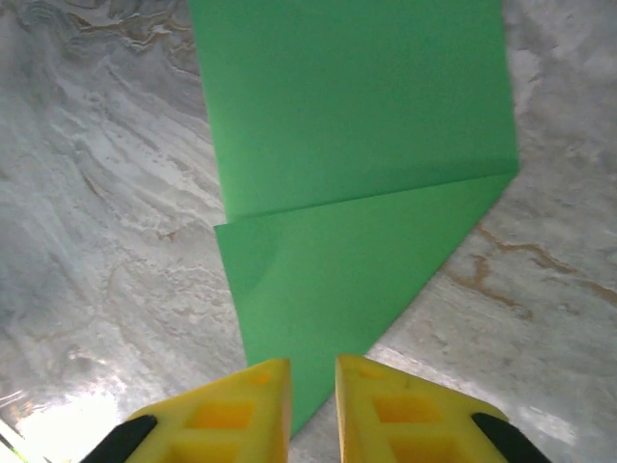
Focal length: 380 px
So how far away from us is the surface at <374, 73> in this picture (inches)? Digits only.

4.8

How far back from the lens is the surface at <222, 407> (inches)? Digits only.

2.8

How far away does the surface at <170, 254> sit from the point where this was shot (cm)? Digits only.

17.2

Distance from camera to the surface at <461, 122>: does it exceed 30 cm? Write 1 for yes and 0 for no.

0

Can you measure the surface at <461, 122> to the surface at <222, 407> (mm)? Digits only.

98

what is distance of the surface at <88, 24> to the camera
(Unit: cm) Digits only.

18.7

